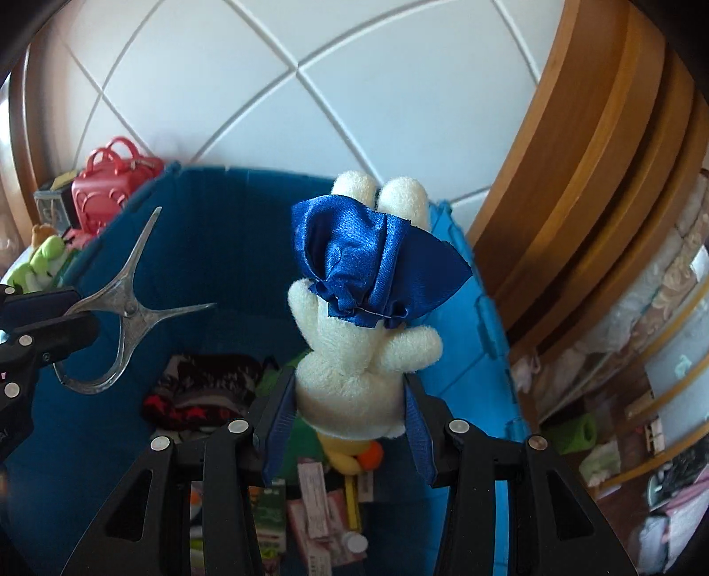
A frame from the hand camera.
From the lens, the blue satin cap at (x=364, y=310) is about 9.1 centimeters away.
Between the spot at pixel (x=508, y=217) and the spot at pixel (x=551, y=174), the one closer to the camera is the spot at pixel (x=551, y=174).
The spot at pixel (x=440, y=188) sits 49.5 centimeters from the camera.
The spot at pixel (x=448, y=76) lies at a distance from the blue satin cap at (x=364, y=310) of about 49.3 centimeters.
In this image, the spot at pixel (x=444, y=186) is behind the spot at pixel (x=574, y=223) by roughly 16.8 centimeters.
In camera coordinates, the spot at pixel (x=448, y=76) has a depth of 33.6 centimeters.
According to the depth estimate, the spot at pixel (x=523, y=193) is 35.9 centimeters from the camera.
